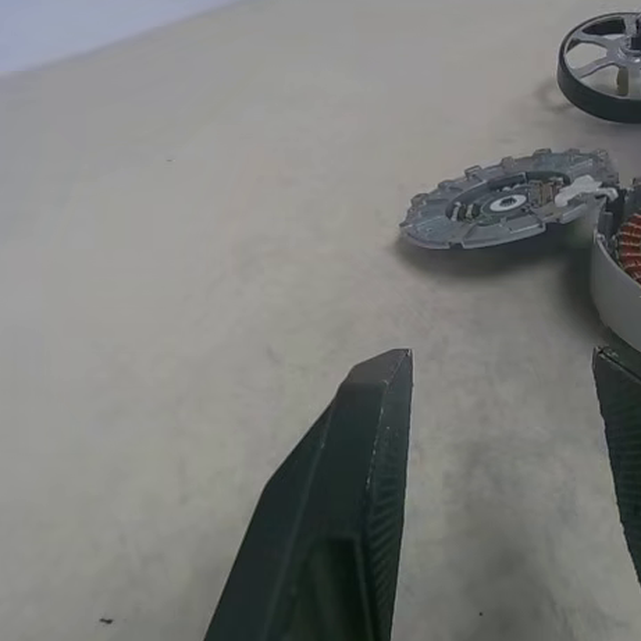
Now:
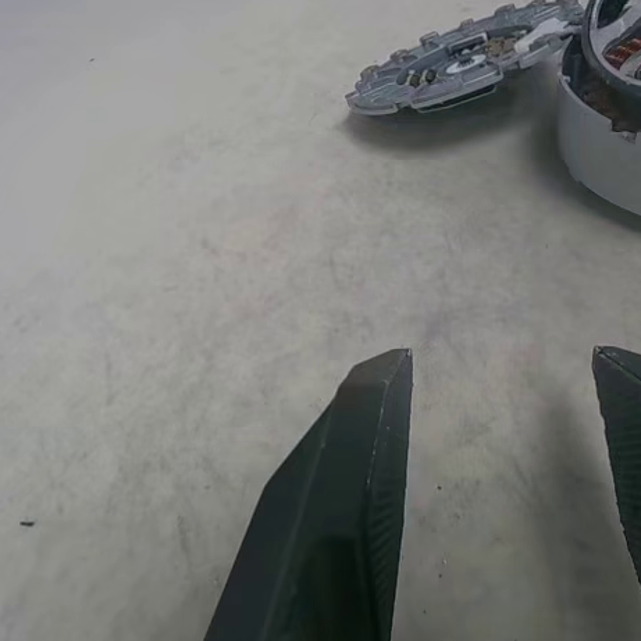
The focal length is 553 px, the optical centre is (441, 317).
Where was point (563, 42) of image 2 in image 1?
[598, 202]
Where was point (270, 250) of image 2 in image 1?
[328, 366]
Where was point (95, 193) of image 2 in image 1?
[167, 292]
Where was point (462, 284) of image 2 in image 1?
[502, 416]
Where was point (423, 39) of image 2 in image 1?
[467, 171]
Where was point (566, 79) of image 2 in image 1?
[601, 238]
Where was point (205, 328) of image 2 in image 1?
[268, 438]
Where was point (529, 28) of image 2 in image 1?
[565, 178]
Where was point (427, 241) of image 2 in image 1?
[470, 370]
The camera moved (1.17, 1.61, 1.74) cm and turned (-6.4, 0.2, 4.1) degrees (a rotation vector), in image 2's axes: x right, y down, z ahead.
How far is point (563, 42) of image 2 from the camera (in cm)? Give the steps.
Match in image 1: (598, 202)
Lens distortion: small
Without the rotation = (598, 202) rotated by (6.4, -0.2, -4.1) degrees = (590, 125)
Shift in y = 125 - 42 = 83 px
Pixels from centre = 125 - 317 = -192 px
Depth = (focal length × move down - pixels from centre × move ahead) / shift = (553 × 1.61 - (-192) × 1.74) / 83 = (890.33 - (-334.08)) / 83 = 1224.41 / 83 = 14.8 cm
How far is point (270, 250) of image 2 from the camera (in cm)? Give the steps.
Match in image 1: (328, 366)
Lens distortion: small
Without the rotation = (328, 366) rotated by (6.4, -0.2, -4.1) degrees = (328, 312)
Shift in y = 312 - 250 = 62 px
Pixels from centre = 312 - 317 = -5 px
Depth = (focal length × move down - pixels from centre × move ahead) / shift = (553 × 1.61 - (-5) × 1.74) / 62 = (890.33 - (-8.7)) / 62 = 899.03 / 62 = 14.5 cm
